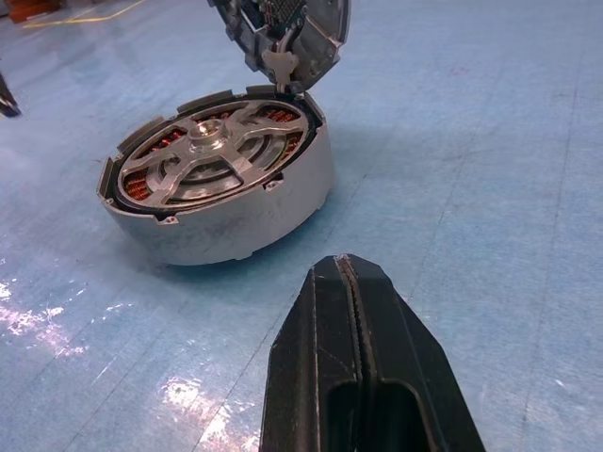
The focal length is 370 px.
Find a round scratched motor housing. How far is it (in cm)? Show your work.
Pixel: (212, 183)
Edge pixels: (123, 228), (325, 124)
Span in the image = √((325 - 123)² + (228 - 124)²) = 227 px
Physical span ≈ 8.9 cm
Depth = focal length · physical span / span in the image = 370 · 8.9 / 227 = 14.5 cm
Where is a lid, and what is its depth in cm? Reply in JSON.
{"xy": [289, 40], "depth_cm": 16.4}
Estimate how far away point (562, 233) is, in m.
0.129
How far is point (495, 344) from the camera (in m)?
0.109
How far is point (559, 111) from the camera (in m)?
0.177
